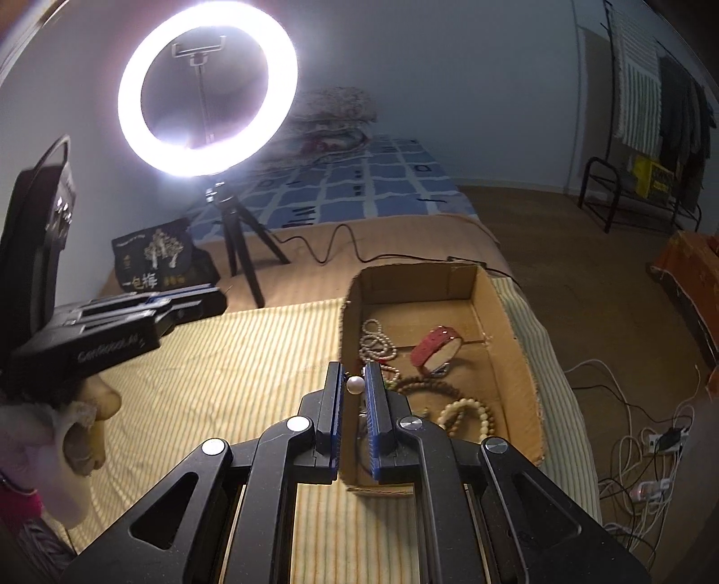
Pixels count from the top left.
- the red watch width: 55 mm
- nearest pick (the dark printed bag, the red watch): The red watch
- distance camera to the cardboard tray: 374 mm
